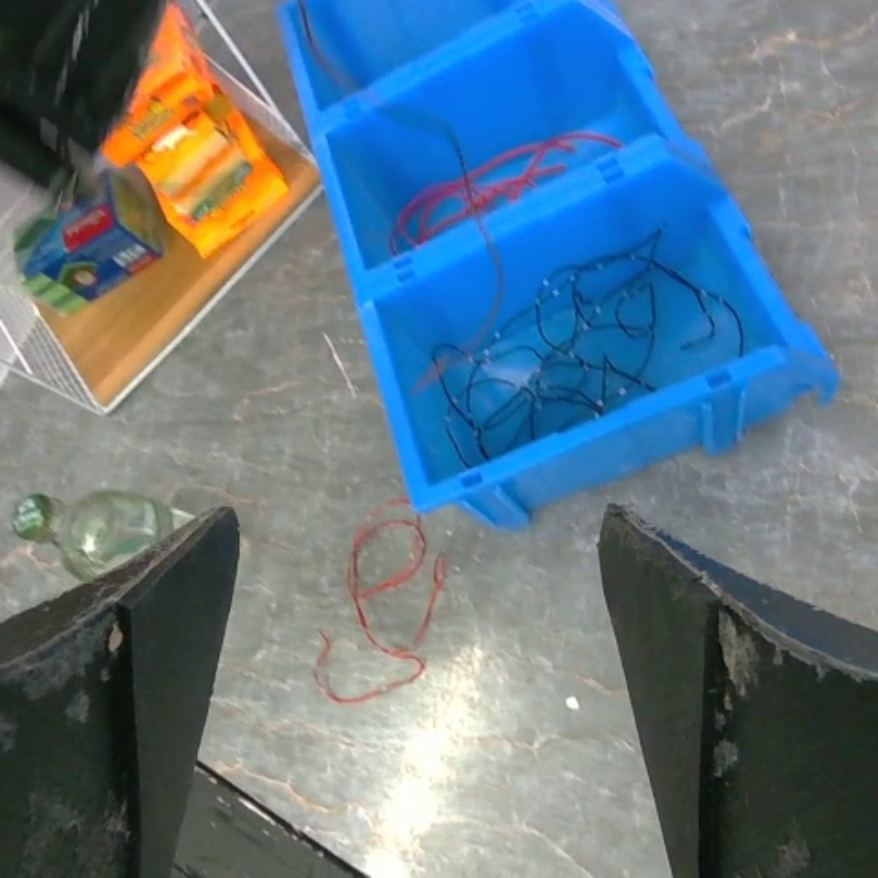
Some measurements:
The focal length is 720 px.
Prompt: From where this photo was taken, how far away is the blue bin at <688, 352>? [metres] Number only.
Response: 0.472

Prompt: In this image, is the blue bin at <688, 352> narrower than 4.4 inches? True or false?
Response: False.

